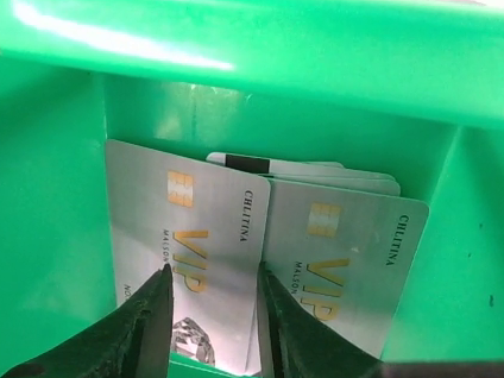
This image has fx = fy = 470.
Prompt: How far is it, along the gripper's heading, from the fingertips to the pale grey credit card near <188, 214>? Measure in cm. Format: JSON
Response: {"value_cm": 1.3}

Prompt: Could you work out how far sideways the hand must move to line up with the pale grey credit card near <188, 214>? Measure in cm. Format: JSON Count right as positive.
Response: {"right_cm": -0.8}

